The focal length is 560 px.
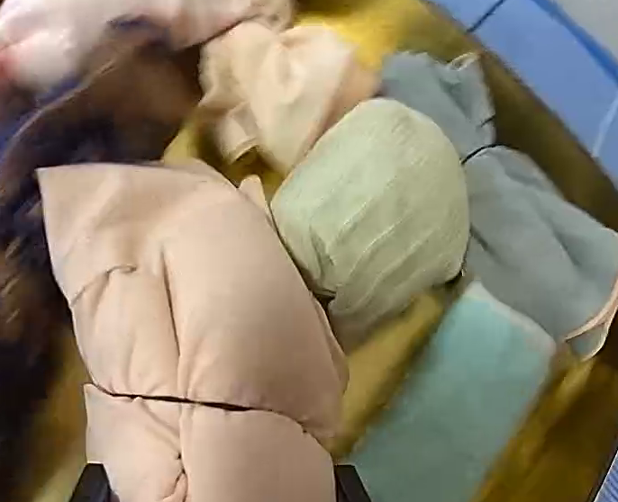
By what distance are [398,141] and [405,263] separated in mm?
37

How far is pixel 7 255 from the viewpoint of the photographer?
12.6 centimetres

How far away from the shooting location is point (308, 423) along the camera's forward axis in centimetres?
11.1

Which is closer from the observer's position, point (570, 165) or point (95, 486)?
point (95, 486)

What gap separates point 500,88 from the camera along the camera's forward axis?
0.215 meters

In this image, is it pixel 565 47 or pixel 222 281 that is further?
pixel 565 47

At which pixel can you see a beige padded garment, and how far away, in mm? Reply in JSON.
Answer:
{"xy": [213, 425], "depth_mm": 99}

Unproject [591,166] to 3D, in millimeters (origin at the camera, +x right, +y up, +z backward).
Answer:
(117, 38, -205)

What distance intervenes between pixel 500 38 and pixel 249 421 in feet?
0.953

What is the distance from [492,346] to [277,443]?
94mm

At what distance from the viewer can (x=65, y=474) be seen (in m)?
0.132

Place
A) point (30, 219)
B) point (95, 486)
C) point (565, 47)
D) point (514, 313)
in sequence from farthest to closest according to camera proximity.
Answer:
point (565, 47), point (514, 313), point (30, 219), point (95, 486)

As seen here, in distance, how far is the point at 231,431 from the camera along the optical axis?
0.324ft

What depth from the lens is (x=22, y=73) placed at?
0.519 ft

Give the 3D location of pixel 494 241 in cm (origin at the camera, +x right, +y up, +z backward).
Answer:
(6.7, 0.5, -19.4)

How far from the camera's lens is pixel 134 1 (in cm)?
17.8

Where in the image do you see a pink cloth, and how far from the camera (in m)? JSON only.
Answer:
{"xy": [78, 38], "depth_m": 0.163}

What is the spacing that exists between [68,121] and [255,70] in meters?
0.074

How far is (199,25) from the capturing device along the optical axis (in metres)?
0.193
